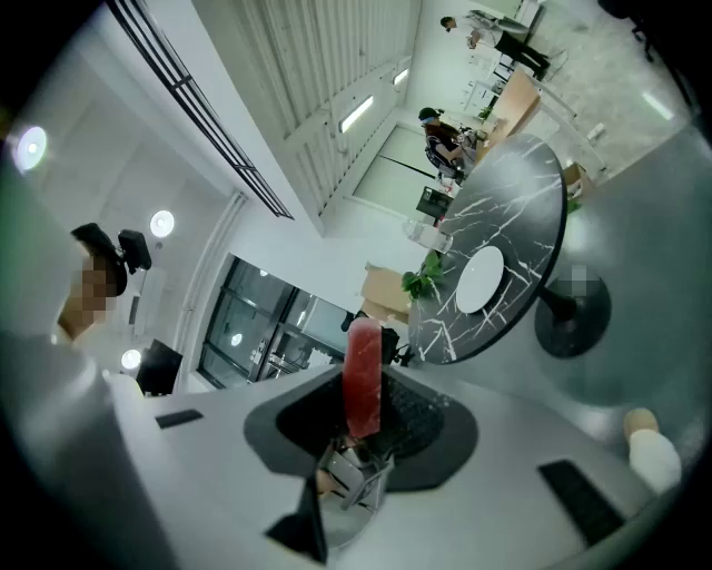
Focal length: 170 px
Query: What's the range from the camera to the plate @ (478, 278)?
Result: 32.4 centimetres
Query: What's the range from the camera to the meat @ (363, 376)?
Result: 8.5 centimetres
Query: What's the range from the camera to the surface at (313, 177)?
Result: 273.6 centimetres
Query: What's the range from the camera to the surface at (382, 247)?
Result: 364.4 centimetres
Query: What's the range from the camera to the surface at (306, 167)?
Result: 241.3 centimetres
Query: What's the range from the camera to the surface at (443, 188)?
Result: 397.7 centimetres
